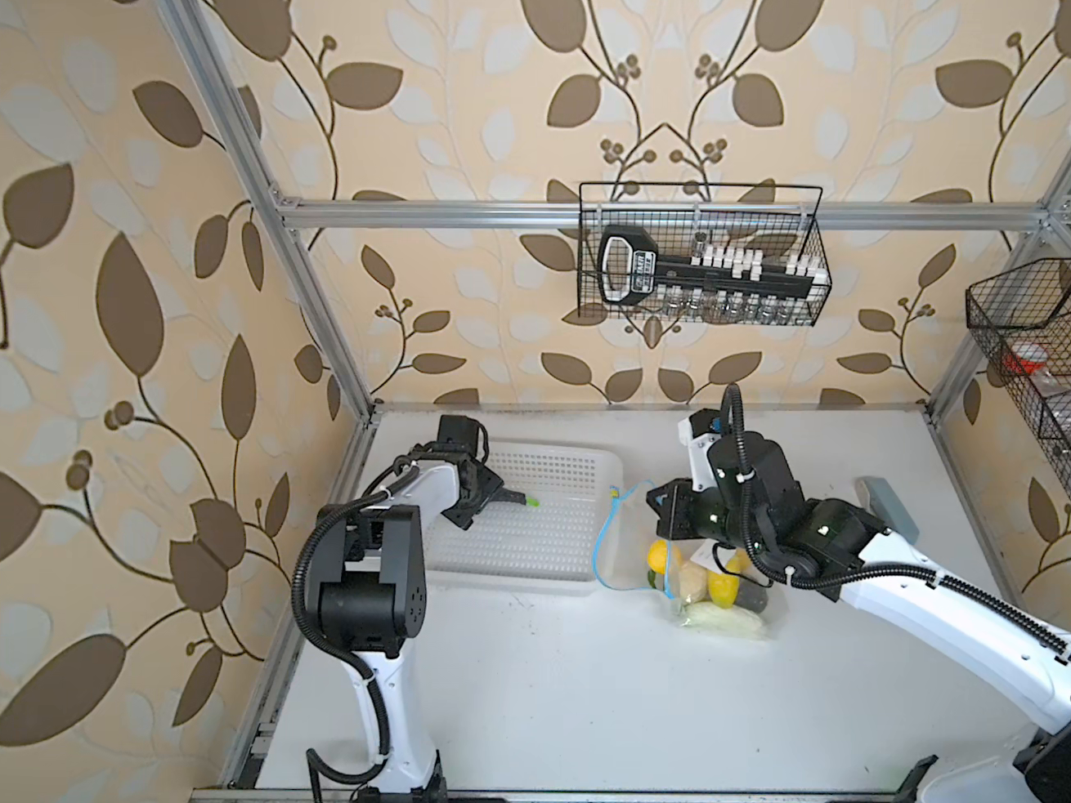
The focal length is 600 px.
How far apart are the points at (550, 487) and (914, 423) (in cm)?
74.9
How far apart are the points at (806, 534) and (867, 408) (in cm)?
83.0
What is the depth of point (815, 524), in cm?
54.8
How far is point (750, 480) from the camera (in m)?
0.55
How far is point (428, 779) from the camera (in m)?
0.66
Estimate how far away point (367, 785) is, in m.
0.64
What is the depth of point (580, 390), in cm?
123.3
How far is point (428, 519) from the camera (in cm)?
67.5
